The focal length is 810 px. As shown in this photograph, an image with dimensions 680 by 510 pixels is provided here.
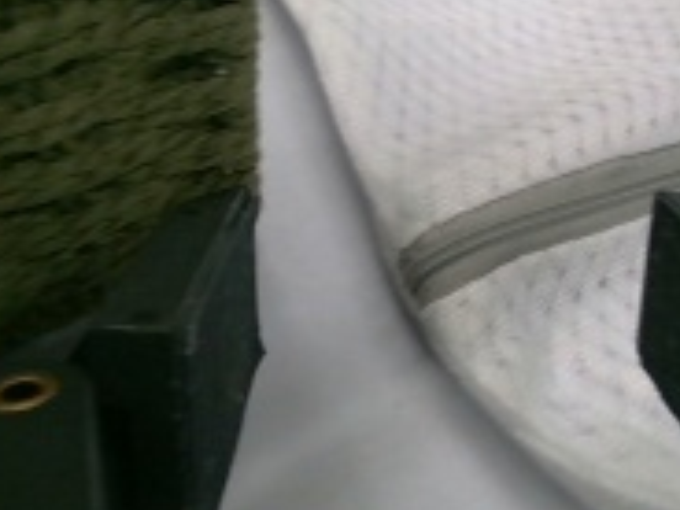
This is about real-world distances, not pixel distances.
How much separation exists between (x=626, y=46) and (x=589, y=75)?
17 mm

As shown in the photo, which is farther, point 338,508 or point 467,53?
point 467,53

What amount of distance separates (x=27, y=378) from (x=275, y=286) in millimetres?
77

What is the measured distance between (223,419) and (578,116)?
12.2 cm

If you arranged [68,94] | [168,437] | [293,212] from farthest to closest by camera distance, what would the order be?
[293,212] > [68,94] > [168,437]

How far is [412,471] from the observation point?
0.429 feet

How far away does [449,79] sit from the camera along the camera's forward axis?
184 millimetres

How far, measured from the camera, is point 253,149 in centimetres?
12.9

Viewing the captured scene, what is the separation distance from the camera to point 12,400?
0.072m

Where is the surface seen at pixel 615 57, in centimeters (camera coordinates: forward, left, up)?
(19.1, -6.7, 4.8)

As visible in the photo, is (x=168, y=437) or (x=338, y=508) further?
(x=338, y=508)

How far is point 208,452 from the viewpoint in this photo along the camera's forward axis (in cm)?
8.1

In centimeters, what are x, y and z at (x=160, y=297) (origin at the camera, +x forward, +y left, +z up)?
(7.9, 1.7, -0.4)

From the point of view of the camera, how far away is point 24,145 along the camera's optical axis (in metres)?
0.104

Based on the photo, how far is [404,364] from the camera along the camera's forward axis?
0.464ft

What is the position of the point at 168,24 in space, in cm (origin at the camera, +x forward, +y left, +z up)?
(10.3, 2.2, 3.0)

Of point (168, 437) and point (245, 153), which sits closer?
point (168, 437)

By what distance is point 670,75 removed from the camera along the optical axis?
187 millimetres

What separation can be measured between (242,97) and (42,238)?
3.5 cm

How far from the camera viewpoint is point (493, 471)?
13.2cm

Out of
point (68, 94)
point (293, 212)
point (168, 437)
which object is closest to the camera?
point (168, 437)

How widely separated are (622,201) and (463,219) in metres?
0.036
